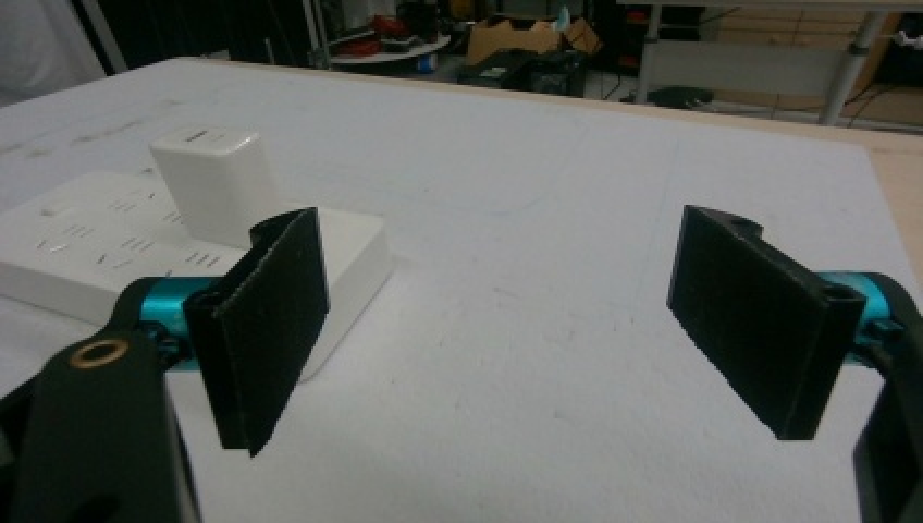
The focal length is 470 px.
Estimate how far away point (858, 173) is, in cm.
32.0
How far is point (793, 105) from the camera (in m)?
1.923
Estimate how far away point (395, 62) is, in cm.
305.8
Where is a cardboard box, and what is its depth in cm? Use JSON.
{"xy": [503, 31], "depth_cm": 251.1}
